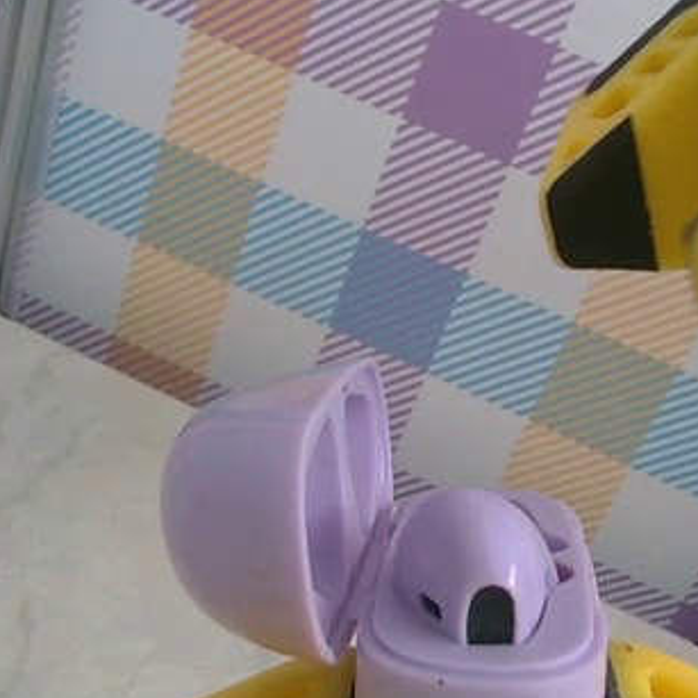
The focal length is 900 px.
* **width across the lilac earbud at (x=476, y=569):** 1.3 cm
* **estimated 3D distance, the lid at (x=280, y=476) to the lilac earbud at (x=476, y=569):** 1.7 cm
* **the lid depth (from camera):** 6.9 cm
* **the lilac earbud at (x=476, y=569) observed depth:** 6.6 cm
